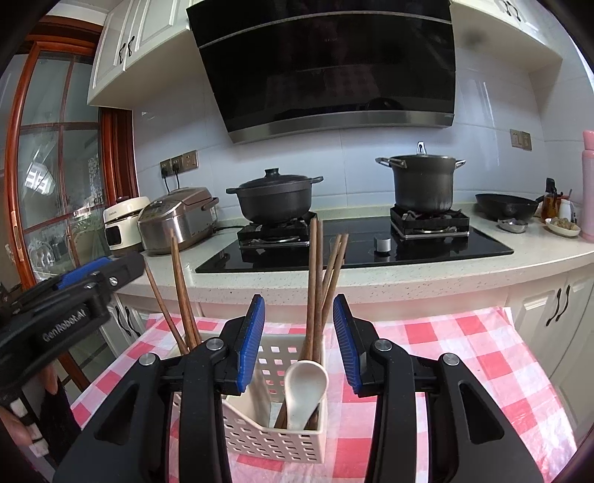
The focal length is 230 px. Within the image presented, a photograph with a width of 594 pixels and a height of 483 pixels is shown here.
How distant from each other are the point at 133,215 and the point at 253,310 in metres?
0.999

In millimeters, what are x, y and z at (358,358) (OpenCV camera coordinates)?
(22, 42, 76)

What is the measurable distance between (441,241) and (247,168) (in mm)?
818

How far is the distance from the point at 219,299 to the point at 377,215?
68.8 cm

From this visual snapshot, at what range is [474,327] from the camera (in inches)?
12.63

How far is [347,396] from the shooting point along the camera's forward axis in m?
0.263

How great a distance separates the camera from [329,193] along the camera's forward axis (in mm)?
937

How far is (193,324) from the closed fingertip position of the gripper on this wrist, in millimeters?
148

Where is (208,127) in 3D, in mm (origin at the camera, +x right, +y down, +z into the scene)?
(-429, -564, 929)

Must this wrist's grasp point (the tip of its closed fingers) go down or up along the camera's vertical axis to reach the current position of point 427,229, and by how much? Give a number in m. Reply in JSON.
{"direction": "up", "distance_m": 0.081}

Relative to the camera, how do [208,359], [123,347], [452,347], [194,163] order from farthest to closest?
[194,163] > [123,347] > [452,347] > [208,359]

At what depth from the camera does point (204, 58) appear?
565 mm

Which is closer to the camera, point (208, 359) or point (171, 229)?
point (208, 359)

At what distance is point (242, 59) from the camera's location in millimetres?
579

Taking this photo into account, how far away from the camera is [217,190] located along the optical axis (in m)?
1.023

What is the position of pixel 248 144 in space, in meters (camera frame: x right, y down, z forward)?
(-0.221, -0.446, 0.929)

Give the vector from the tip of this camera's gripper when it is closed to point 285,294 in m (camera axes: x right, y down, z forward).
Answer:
(-0.025, 0.053, 0.284)

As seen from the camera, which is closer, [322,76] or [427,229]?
[427,229]

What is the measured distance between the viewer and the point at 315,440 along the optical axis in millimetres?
139

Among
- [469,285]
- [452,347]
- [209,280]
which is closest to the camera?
[452,347]

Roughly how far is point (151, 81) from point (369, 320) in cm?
133.4

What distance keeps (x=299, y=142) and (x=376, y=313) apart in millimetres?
753

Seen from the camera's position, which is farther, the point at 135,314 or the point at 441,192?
the point at 135,314

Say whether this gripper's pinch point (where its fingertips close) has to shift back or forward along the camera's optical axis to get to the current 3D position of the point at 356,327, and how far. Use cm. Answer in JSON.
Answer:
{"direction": "back", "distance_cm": 3.5}

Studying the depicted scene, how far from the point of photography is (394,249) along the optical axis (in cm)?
50.5

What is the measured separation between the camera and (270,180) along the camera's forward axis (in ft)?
2.063

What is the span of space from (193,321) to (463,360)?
0.392 m
